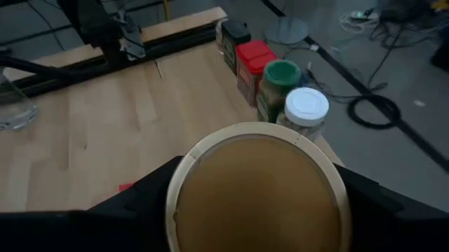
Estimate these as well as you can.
If a grasp were aimed at the exact centre of this view, on which side of the lid near (306, 109) would the gripper close, right or left? Answer: left
If this photo were cropped to just its right half, would most of the lid near (306, 109) survive the crop? Answer: yes
Cropping away the lower part of the picture bit by bit, which of the lid near (306, 109) or the wide tan-lidded jar near (257, 197) is the last to remain? Answer: the lid
